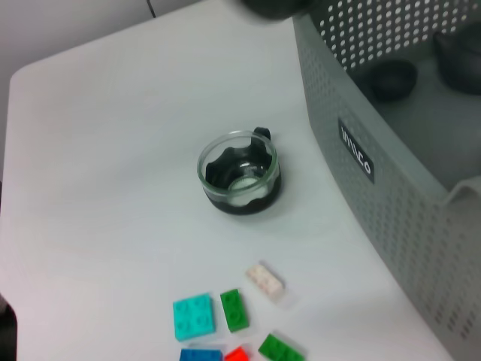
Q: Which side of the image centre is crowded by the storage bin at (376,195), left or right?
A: Right
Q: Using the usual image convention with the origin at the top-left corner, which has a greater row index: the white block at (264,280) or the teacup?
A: The white block
